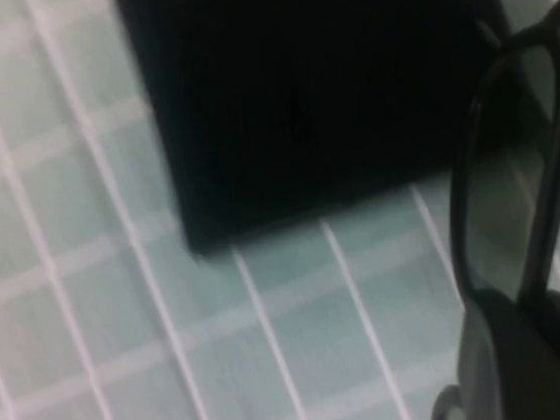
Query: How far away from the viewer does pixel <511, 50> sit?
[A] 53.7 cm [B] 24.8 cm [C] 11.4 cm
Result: B
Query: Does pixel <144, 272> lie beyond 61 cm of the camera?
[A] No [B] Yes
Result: A
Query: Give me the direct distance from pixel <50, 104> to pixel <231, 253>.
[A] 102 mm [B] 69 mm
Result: A
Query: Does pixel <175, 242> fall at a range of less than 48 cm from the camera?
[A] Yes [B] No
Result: A
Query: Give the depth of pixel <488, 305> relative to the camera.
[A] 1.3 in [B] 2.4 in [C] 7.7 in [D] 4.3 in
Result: D
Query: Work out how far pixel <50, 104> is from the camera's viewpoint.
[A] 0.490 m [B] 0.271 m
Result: B
